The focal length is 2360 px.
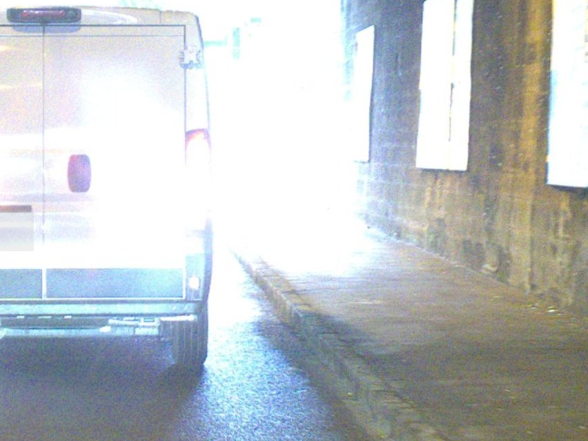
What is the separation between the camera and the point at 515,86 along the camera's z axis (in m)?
20.9

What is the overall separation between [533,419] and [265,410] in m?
1.89

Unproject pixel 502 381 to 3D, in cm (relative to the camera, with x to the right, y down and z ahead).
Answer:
(109, 84, 1254)

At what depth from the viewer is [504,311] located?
55.8 ft

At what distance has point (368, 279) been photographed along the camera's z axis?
2042 cm

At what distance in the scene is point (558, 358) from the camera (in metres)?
13.7

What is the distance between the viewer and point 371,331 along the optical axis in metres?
15.6

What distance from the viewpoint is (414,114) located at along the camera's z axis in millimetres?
28739

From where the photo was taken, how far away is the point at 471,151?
23401mm

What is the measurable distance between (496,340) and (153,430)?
368cm

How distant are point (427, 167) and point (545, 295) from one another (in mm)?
9076

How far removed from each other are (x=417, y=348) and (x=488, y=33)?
8.78 meters

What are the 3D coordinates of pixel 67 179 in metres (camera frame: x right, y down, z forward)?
(-1.30, -0.23, 13.58)

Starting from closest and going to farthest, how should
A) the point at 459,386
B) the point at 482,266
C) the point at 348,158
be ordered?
1. the point at 459,386
2. the point at 482,266
3. the point at 348,158

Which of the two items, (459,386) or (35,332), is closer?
(459,386)

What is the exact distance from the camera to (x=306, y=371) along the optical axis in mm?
14235

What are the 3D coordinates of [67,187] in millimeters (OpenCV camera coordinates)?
(-1298, -189, 13565)

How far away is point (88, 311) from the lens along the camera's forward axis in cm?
1361

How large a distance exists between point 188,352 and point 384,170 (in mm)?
18528

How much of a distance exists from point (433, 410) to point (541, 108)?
855cm

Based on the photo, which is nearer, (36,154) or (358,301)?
(36,154)

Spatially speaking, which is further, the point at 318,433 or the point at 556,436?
the point at 318,433

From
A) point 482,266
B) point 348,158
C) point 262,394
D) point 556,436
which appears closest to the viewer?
point 556,436
